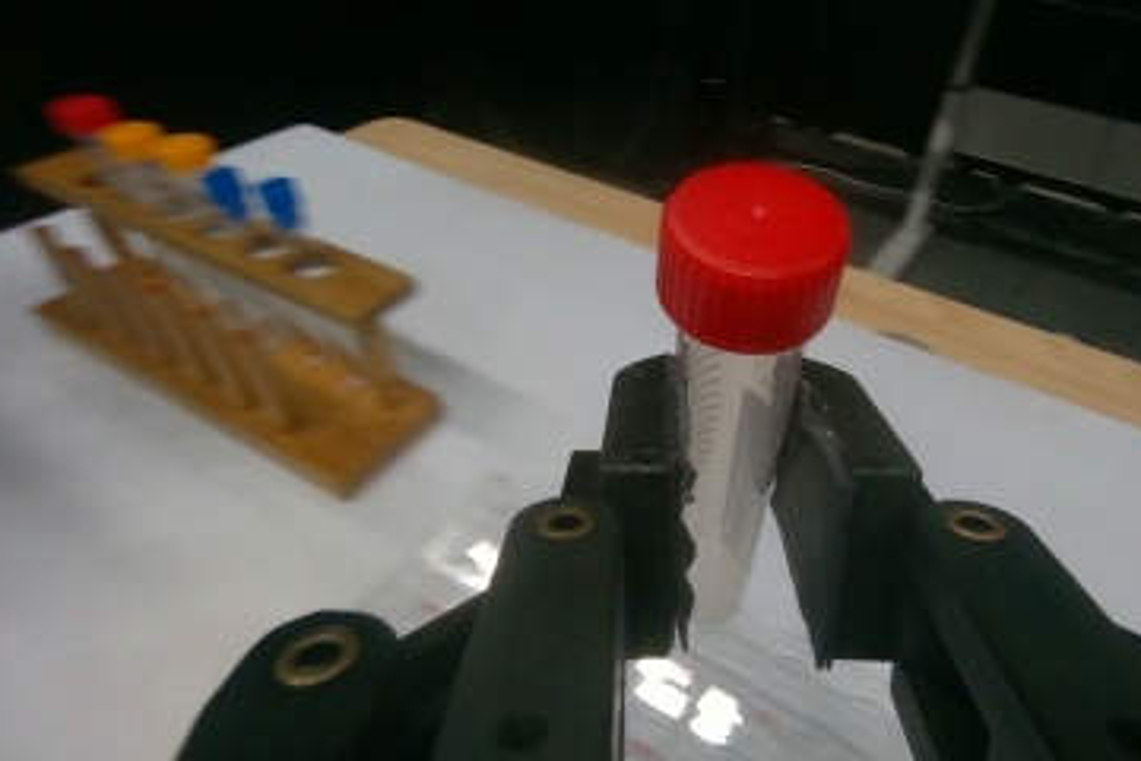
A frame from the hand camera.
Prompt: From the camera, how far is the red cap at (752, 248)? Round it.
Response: ~6 cm

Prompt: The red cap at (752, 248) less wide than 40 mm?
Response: yes

